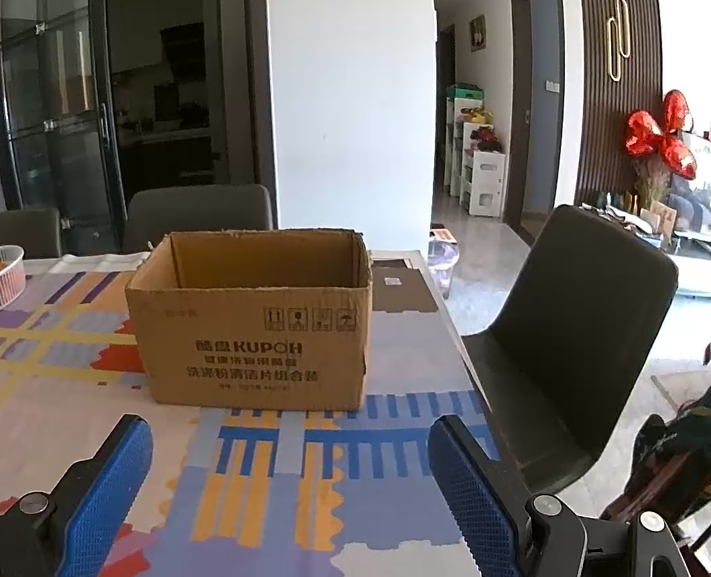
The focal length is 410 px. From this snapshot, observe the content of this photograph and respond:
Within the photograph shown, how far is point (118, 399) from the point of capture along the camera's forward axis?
41.4 cm

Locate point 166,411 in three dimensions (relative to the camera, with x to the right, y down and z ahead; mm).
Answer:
(-205, 136, 407)

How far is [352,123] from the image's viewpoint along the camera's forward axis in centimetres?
143.0

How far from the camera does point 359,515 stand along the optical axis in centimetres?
31.4

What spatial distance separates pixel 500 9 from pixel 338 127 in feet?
9.48

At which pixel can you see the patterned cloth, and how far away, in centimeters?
(256,525), 29.6 centimeters

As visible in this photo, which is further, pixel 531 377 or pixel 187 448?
pixel 531 377

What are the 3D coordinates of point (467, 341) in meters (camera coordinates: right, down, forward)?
(0.271, 0.125, 0.964)

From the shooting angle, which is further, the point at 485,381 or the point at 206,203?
the point at 206,203

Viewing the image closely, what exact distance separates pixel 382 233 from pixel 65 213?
5.056 ft

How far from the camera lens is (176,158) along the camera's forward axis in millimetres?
3301

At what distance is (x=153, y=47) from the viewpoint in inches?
104.32

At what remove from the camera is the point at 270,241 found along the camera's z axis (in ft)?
1.58

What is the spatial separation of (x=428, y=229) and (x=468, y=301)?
2.473 feet

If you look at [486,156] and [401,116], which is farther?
[486,156]

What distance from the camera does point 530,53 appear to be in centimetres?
291.7

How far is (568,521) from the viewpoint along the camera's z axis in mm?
71

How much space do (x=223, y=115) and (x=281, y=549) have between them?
171.7cm
